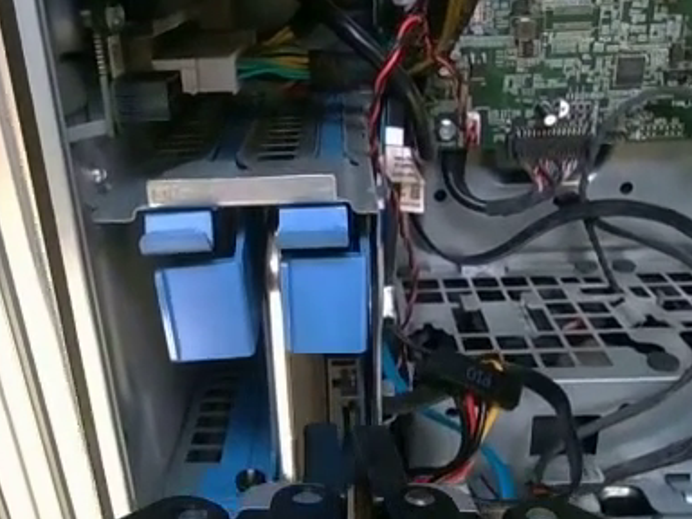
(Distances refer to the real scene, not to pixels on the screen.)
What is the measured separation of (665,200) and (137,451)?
0.251m

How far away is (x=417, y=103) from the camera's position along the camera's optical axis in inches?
8.66

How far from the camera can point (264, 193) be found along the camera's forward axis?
165 millimetres

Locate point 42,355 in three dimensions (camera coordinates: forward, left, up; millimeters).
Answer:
(372, 163, -52)

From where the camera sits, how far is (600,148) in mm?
317

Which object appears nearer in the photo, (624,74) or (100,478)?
(100,478)

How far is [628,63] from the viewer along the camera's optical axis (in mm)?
290

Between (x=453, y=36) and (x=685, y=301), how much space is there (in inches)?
6.15

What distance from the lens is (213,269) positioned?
0.565ft

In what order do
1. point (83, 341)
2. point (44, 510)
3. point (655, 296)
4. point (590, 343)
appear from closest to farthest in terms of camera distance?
point (83, 341)
point (590, 343)
point (655, 296)
point (44, 510)

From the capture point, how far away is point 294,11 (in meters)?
0.281

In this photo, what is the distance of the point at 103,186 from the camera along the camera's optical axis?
0.555 feet

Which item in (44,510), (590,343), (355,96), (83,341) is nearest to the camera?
(83,341)

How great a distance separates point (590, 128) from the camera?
0.300 meters

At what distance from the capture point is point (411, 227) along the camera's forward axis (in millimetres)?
333

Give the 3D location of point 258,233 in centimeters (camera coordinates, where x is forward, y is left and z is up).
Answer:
(18.7, 2.3, 0.7)

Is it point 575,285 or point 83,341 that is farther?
point 575,285

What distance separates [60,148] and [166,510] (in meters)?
0.080

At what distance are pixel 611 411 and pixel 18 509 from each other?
341mm

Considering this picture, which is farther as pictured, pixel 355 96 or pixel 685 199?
pixel 685 199

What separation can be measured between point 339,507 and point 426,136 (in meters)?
0.144

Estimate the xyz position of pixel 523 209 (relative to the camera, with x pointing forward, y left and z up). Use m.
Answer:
(0.307, -0.075, 0.021)

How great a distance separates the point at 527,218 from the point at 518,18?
0.092m
